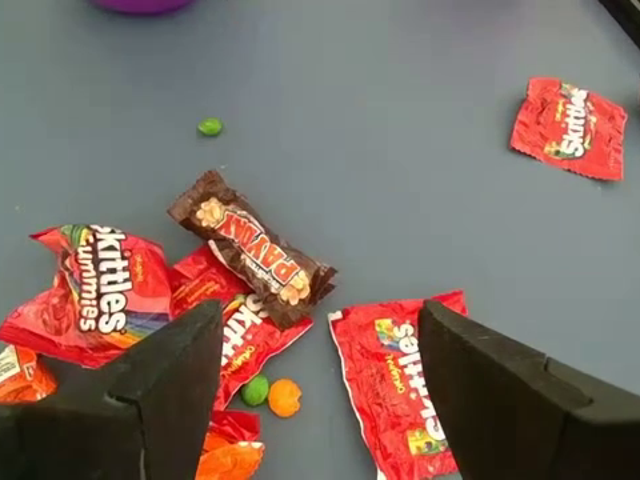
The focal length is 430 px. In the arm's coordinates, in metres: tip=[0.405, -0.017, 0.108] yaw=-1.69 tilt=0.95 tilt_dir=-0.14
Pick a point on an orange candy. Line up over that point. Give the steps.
Orange candy: pixel (286, 392)
Spot straight below the gripper: (301, 414)
Error right in the image ≈ -0.008 m
Error up in the image ≈ 0.008 m
Image right, in the arm's axes = (cos(yaw), sin(yaw)) = (cos(-1.69), sin(-1.69)) = (-0.119, -0.993)
Image up, in the arm's axes = (-sin(yaw), cos(yaw)) = (0.993, -0.119)
Move = error right * image right + error up * image up = -0.008 * (-0.119, -0.993) + 0.008 * (0.993, -0.119) = (0.009, 0.007) m
Target = tip + move = (0.405, -0.017) + (0.009, 0.007) = (0.414, -0.010) m
Distance to move = sqrt(0.009^2 + 0.007^2) = 0.011 m
Lined up to begin with (within 0.02 m)? 0.011 < 0.02, so yes
